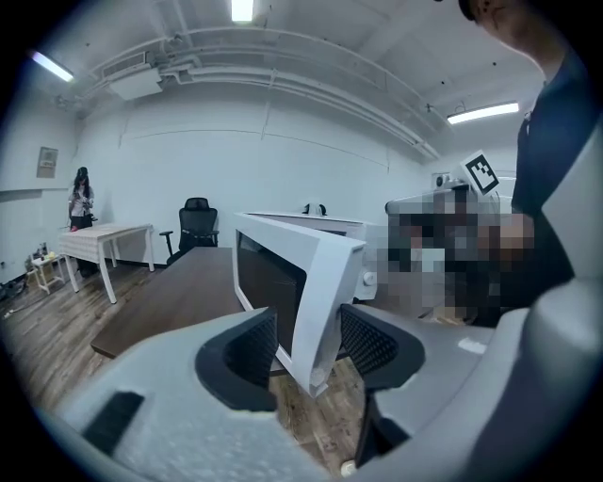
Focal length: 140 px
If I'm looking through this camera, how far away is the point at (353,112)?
About 5.8 ft
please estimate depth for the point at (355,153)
About 7.6 ft
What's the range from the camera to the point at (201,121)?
About 4.8 ft
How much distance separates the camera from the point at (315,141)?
About 6.7 ft
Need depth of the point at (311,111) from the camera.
About 6.3 ft
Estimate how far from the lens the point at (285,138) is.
About 6.3 ft
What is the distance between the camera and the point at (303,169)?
About 6.9 ft
